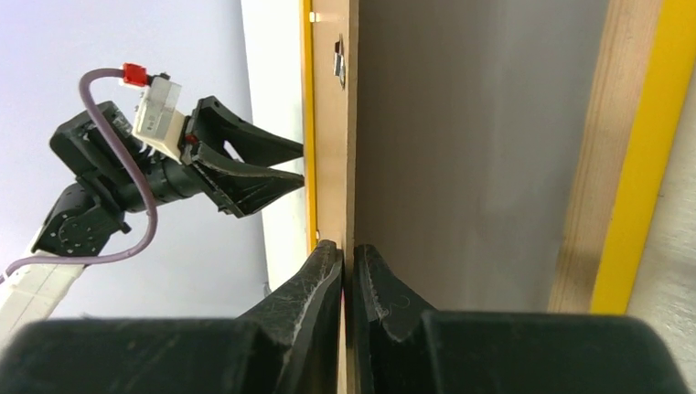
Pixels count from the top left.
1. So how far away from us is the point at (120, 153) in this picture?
15.8 in
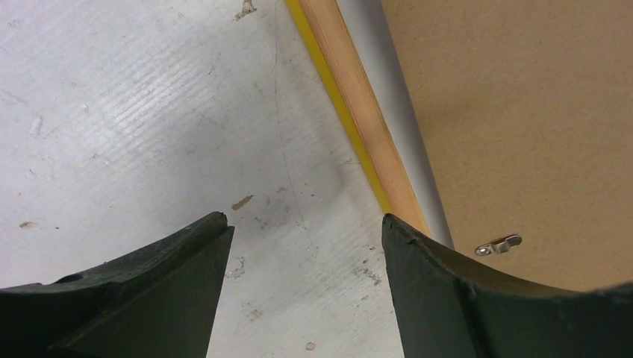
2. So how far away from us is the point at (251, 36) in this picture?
5.8 in
